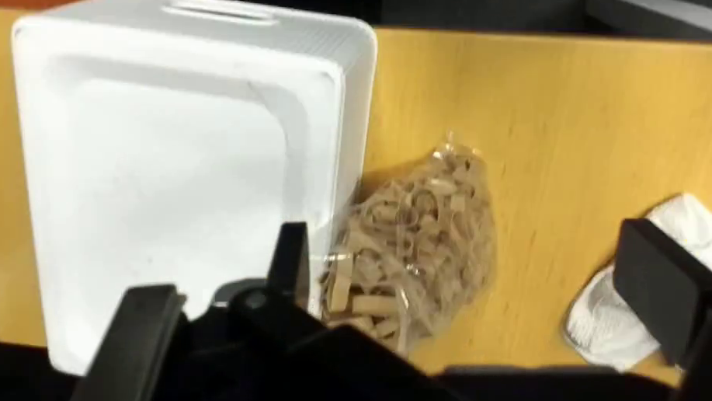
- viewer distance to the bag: 0.516 m.
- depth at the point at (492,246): 0.568 m.
